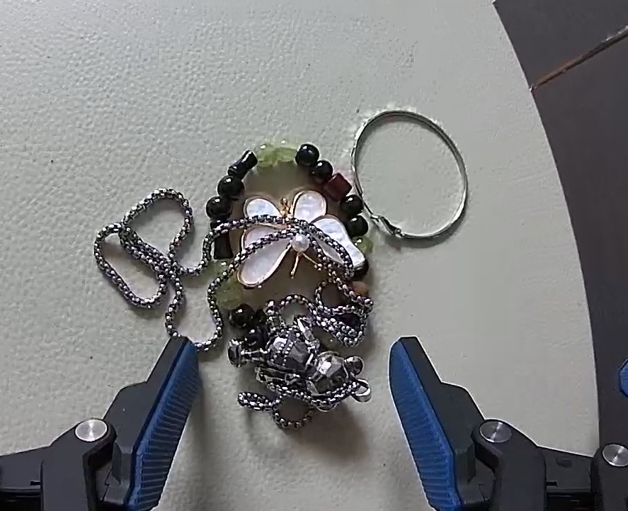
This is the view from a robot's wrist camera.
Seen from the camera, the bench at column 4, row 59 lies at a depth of eleven centimetres.
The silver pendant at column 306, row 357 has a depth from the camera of twelve centimetres.
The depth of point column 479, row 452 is eight centimetres.
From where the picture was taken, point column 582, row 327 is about eighteen centimetres away.
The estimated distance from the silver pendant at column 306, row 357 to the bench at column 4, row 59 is fourteen centimetres.
